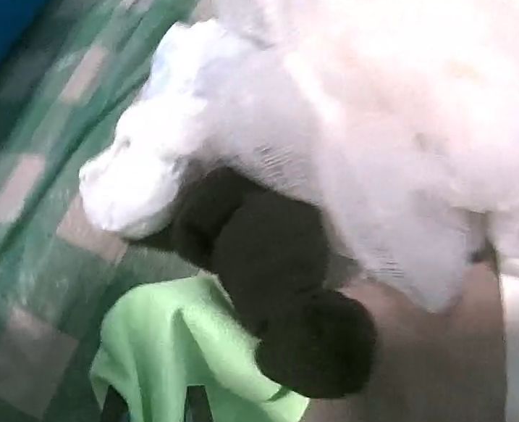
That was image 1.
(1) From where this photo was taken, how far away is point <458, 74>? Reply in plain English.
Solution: That's 0.106 meters.
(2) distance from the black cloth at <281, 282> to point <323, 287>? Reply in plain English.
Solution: Somewhere around 0.013 meters.
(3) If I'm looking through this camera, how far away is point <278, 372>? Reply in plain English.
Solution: About 0.119 meters.
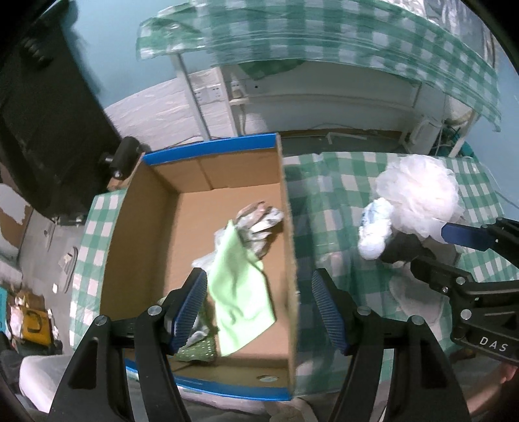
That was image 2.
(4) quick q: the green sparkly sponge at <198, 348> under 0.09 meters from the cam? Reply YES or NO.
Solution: NO
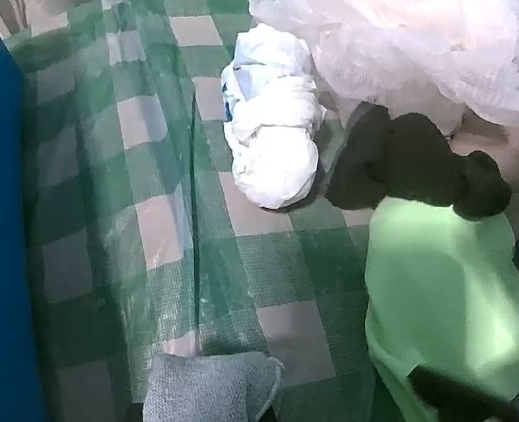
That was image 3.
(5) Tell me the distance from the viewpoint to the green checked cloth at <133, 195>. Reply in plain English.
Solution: Roughly 0.194 meters.
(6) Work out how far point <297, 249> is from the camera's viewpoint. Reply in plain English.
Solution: Looks like 0.184 meters.
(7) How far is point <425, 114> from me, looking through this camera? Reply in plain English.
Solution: 0.171 meters, roughly.
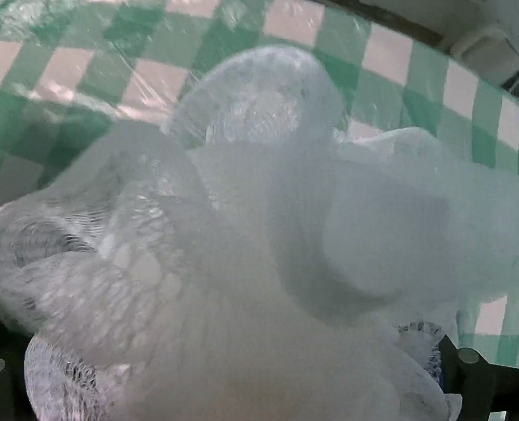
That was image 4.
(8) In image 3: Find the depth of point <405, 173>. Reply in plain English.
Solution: Depth: 0.169 meters.
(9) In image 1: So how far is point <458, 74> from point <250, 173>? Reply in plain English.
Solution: Around 0.068 meters, point to point.
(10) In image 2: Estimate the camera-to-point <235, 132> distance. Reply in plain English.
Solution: That's 0.884 meters.
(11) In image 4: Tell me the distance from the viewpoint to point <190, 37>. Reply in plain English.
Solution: About 0.141 meters.
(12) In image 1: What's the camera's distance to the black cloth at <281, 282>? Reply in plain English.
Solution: Roughly 0.127 meters.
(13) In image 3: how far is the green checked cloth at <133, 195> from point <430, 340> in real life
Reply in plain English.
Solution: My estimate is 0.152 meters.
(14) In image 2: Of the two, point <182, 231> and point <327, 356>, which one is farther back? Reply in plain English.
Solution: Point <182, 231> is the farther one.
